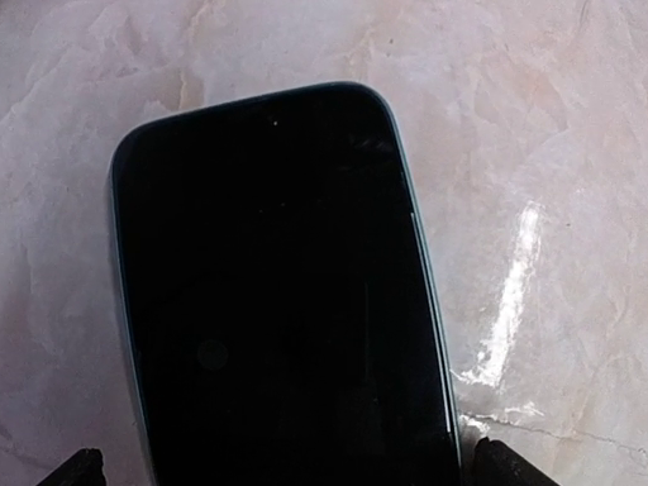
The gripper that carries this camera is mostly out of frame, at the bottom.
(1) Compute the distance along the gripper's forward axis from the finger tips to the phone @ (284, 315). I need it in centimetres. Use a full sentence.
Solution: The gripper's remaining advance to be level with the phone @ (284, 315) is 2.4 centimetres.
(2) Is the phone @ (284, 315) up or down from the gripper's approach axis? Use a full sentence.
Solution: For pointing at the phone @ (284, 315), the required vertical shift in the end effector's frame is up.
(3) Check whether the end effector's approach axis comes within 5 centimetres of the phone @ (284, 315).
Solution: yes
